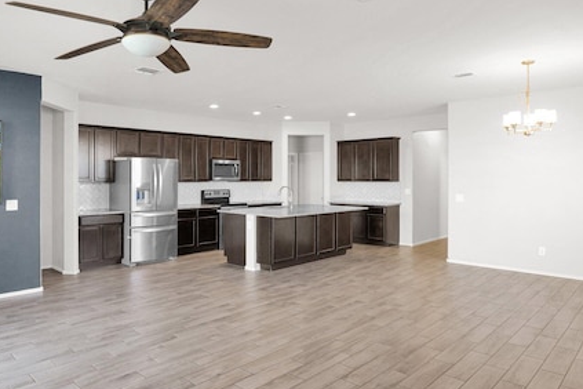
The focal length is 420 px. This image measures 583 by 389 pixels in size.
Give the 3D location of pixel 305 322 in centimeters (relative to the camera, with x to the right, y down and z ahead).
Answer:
(11, 127, 428)

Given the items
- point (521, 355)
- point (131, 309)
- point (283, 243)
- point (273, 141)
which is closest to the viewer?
point (521, 355)

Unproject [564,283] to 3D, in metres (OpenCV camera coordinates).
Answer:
(3.66, 1.20, 6.32)

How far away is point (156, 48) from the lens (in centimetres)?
245

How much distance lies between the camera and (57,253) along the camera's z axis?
6.21 meters

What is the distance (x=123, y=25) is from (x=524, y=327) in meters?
4.46

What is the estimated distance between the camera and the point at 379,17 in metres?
3.42

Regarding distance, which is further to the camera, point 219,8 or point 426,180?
point 426,180

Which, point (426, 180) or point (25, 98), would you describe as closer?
point (25, 98)

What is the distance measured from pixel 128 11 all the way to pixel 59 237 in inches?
174

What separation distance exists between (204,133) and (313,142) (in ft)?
11.9

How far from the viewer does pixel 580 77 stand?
5908 millimetres

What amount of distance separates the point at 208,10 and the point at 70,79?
2981 millimetres

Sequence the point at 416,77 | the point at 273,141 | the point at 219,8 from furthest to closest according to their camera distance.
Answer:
the point at 273,141, the point at 416,77, the point at 219,8

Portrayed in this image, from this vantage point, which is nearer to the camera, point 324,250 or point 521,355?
point 521,355

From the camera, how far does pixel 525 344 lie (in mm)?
4002

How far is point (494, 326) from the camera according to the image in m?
4.43

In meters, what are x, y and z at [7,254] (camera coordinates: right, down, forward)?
(-3.47, 0.74, 4.69)

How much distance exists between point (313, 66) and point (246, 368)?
3325 mm

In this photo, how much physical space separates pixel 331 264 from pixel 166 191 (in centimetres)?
311

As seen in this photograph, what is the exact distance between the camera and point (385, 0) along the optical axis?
10.2 ft

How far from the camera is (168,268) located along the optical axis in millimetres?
6586

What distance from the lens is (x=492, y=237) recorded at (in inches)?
284
